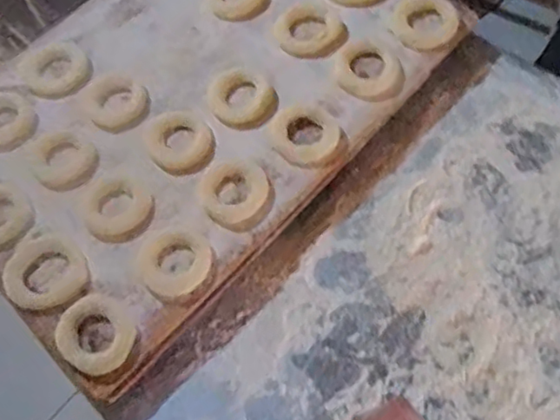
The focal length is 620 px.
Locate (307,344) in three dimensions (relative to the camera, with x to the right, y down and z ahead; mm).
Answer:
(28, 135, 617)

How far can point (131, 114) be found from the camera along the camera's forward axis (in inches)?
28.26

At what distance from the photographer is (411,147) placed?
71.5 centimetres

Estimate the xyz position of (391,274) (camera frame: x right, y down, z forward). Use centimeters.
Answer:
(11.4, 6.6, 63.4)

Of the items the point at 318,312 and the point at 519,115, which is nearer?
the point at 318,312

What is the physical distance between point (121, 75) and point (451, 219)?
16.40 inches

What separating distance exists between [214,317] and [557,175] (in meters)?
0.400

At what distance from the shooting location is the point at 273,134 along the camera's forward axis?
68.0 cm

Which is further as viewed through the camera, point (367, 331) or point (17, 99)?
point (17, 99)

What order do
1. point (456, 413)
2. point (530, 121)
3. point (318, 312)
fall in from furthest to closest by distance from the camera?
1. point (530, 121)
2. point (318, 312)
3. point (456, 413)

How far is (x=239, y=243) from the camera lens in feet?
2.068

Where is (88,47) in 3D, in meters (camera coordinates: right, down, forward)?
(-0.243, -0.206, 0.777)

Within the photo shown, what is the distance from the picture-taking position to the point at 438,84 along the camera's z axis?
73.9 cm

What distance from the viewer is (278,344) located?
620 mm

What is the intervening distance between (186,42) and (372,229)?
0.324 metres

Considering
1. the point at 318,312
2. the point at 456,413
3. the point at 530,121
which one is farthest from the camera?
the point at 530,121

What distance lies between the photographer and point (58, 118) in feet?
2.392

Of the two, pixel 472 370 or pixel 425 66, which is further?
pixel 425 66

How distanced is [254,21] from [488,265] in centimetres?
40.0

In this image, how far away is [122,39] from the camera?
777 millimetres

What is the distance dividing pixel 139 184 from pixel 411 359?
1.109ft

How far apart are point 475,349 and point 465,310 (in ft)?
0.126

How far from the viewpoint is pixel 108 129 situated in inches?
28.13
